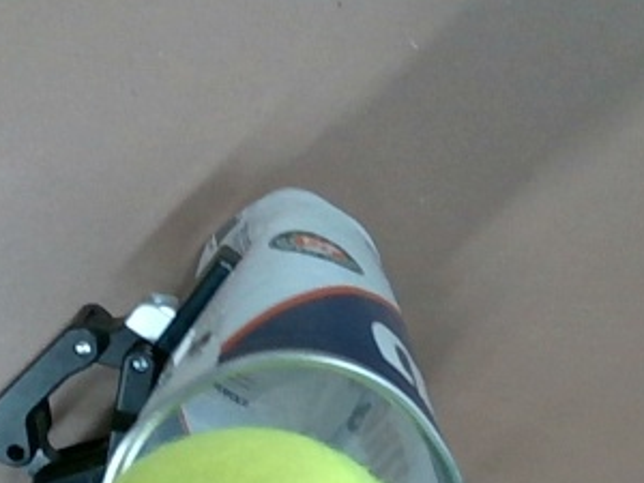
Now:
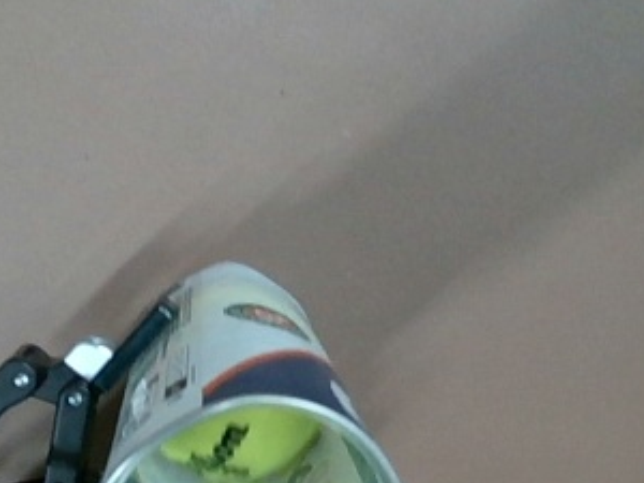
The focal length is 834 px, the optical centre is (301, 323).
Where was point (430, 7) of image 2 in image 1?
out of view
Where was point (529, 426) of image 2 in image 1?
[627, 350]
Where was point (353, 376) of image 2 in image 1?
[432, 307]
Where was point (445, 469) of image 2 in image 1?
[535, 398]
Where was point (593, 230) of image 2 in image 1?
out of view
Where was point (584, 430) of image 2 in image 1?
out of view
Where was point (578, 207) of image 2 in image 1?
out of view
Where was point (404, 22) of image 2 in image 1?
out of view
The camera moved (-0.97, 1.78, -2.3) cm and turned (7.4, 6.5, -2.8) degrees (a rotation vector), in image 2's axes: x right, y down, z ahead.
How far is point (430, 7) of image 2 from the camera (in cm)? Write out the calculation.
Match in image 1: out of view, so can't triangulate
Depth: about 36.5 cm
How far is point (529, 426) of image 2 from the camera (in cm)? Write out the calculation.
Match in image 1: (627, 350)
Lens distortion: small
Without the rotation = (627, 350) rotated by (-7.4, -6.5, 2.8) degrees = (521, 469)
Disparity in y = 469 - 426 = 43 px
Pixels from centre = 469 - 323 = 146 px
Depth = (focal length * move down - pixels from centre * move ahead) / disparity = (834 * 1.78 - 146 * (-2.3)) / 43 = (1484.52 - (-335.8)) / 43 = 1820.32 / 43 = 42.3 cm
